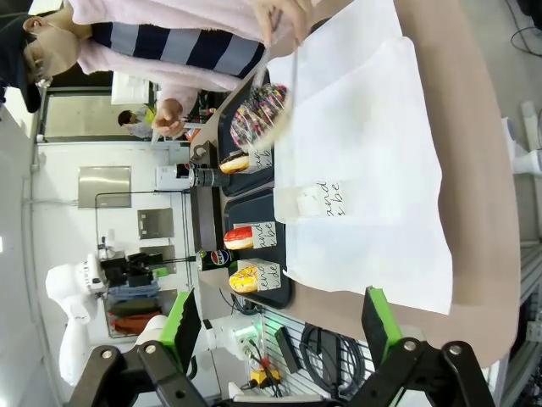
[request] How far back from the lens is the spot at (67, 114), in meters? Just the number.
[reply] 3.283
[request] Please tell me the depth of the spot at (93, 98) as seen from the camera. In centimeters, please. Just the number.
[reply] 341.7
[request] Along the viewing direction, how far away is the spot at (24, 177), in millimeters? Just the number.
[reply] 2909
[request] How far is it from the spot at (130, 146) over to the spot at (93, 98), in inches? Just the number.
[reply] 33.5
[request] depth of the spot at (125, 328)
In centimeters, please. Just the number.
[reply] 326.3
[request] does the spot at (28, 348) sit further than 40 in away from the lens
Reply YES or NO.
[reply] YES.
